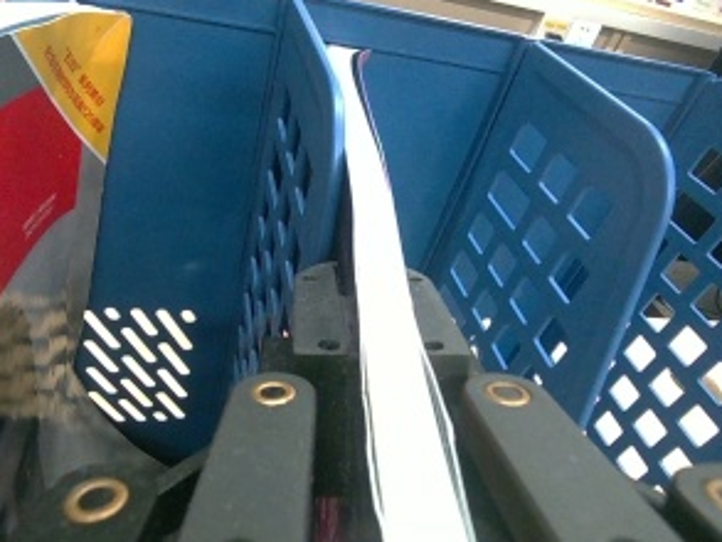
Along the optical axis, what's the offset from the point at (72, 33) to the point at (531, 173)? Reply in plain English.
With the point at (72, 33) set to zero depth, the point at (531, 173) sits at 1.9 in.
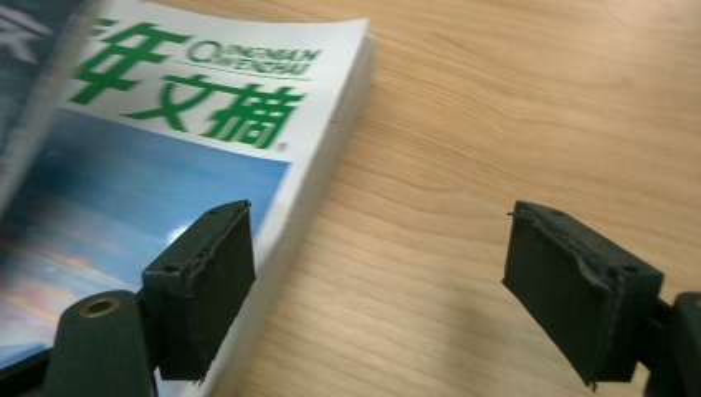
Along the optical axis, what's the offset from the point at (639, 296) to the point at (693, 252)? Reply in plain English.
With the point at (639, 296) set to zero depth, the point at (693, 252) sits at 2.6 in.
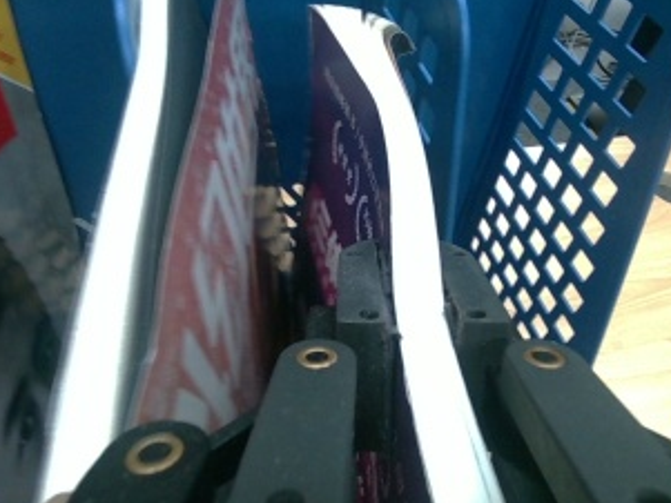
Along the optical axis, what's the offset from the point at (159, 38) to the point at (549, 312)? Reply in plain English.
With the point at (159, 38) set to zero depth, the point at (549, 312) sits at 5.7 in.
